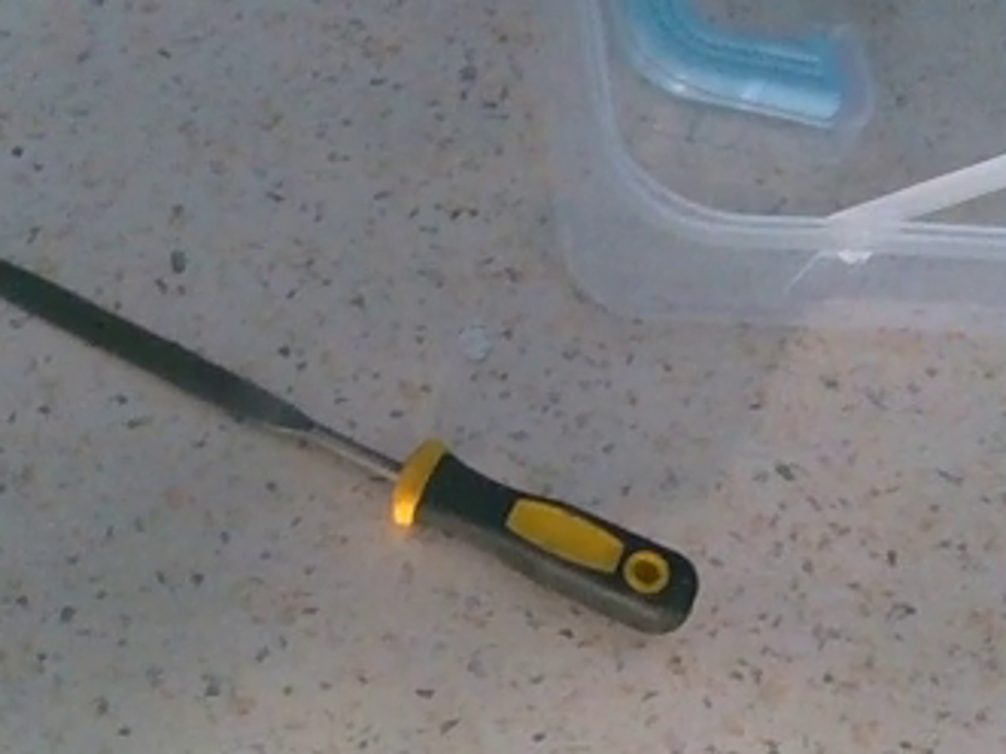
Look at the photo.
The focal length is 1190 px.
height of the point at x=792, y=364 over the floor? 0 mm.
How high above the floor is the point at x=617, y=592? 16 mm.
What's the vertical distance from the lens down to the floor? 218 mm.
